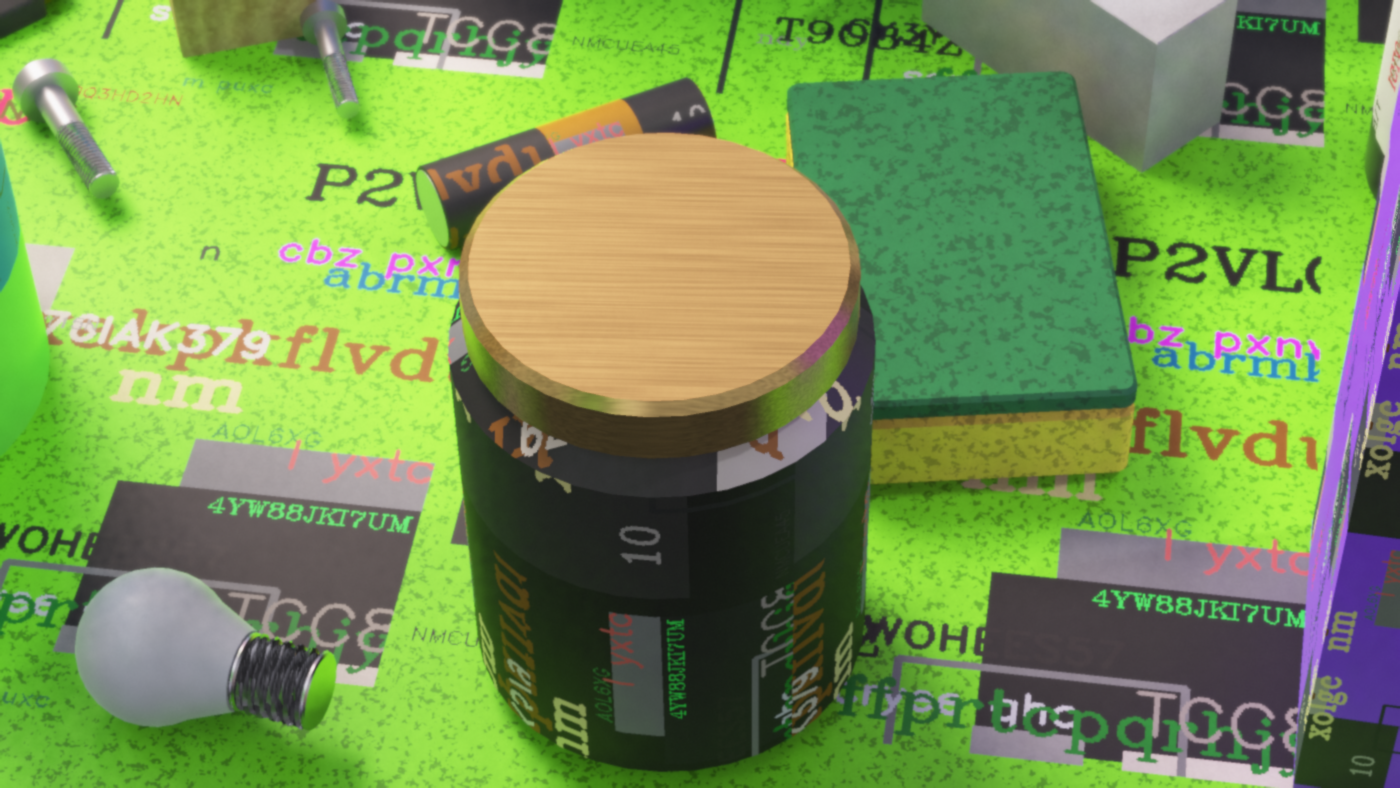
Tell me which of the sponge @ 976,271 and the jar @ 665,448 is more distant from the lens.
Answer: the sponge
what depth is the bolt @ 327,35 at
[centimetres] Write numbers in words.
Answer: seventy-eight centimetres
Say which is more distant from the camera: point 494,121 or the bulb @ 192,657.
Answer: point 494,121
